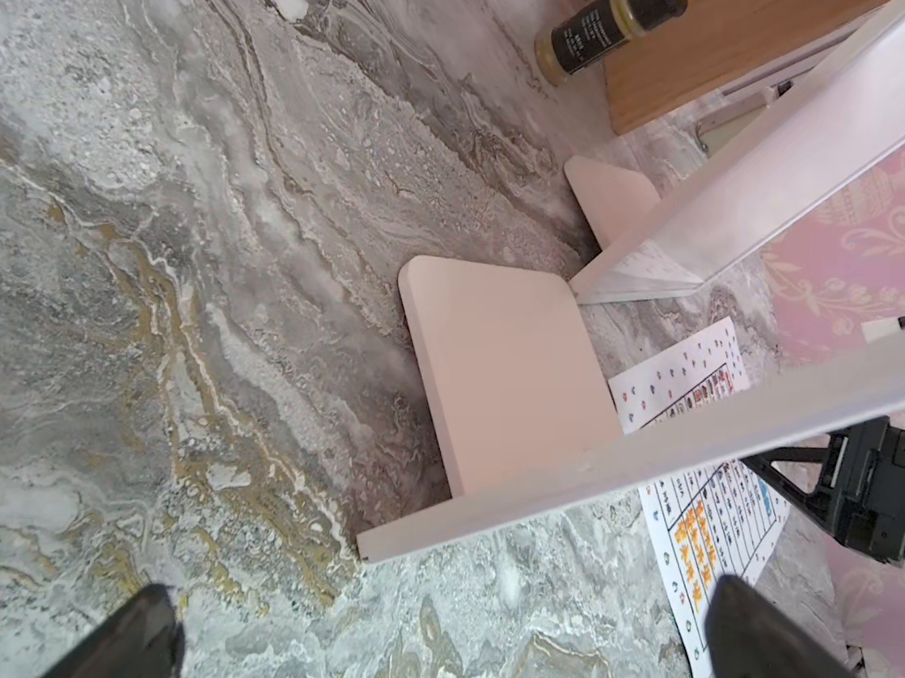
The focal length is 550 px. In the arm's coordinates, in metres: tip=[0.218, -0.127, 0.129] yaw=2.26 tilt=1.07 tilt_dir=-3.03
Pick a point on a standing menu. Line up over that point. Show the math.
Standing menu: pixel (531, 491)
Where the gripper would land: (183, 563)
Offset right in the picture: about 0.056 m
Offset up in the picture: about 0.019 m
Picture right, in the arm's axes = (cos(yaw), sin(yaw)) = (cos(2.26), sin(2.26)) = (-0.636, 0.772)
Picture up, in the arm's axes = (-sin(yaw), cos(yaw)) = (-0.772, -0.636)
Move = offset right * picture right + offset up * picture up = 0.056 * (-0.636, 0.772) + 0.019 * (-0.772, -0.636) = (-0.050, 0.031) m
New position = tip + move = (0.218, -0.127) + (-0.050, 0.031) = (0.168, -0.096) m
Distance to move = sqrt((-0.050)^2 + 0.031^2) = 0.059 m
Lined up to begin with (within 0.02 m)? 0.059 >= 0.02, so no
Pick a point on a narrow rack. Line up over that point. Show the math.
Narrow rack: pixel (500, 375)
Where the gripper would land: (183, 563)
Offset right in the picture: about 0.141 m
Offset up in the picture: about 0.077 m
Picture right, in the arm's axes = (cos(yaw), sin(yaw)) = (cos(2.26), sin(2.26)) = (-0.636, 0.772)
Picture up, in the arm's axes = (-sin(yaw), cos(yaw)) = (-0.772, -0.636)
Move = offset right * picture right + offset up * picture up = 0.141 * (-0.636, 0.772) + 0.077 * (-0.772, -0.636) = (-0.149, 0.060) m
New position = tip + move = (0.218, -0.127) + (-0.149, 0.060) = (0.069, -0.067) m
Distance to move = sqrt((-0.149)^2 + 0.060^2) = 0.161 m
Lined up to begin with (within 0.02 m)? 0.161 >= 0.02, so no
